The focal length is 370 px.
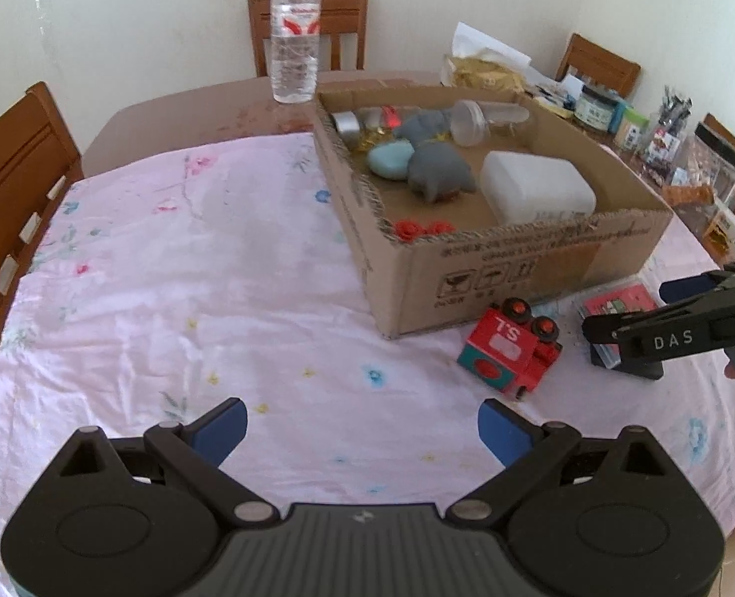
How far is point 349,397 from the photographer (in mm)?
194

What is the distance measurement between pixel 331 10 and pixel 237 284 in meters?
1.15

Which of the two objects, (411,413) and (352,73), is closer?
(411,413)

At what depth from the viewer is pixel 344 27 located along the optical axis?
0.97m

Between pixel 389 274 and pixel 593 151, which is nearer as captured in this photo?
pixel 389 274

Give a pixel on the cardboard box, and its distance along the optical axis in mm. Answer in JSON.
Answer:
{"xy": [516, 274], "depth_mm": 207}

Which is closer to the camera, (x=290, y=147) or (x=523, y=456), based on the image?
(x=523, y=456)

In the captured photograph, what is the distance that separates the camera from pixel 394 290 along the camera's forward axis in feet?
0.60

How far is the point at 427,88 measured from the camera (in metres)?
0.34

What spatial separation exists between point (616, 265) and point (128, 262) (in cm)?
38.1

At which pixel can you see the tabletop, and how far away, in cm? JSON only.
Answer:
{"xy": [168, 279], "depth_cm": 23.4}

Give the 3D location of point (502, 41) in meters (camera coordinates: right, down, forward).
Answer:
(0.547, -1.048, 1.160)

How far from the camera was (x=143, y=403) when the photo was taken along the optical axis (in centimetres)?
17.4

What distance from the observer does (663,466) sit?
0.06m

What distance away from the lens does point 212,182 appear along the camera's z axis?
1.037 ft

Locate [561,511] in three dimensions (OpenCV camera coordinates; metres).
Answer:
(0.035, 0.038, 0.051)

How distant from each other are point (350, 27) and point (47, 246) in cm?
113.5

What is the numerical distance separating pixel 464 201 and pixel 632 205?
0.518ft

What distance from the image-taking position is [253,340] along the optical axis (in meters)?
0.21
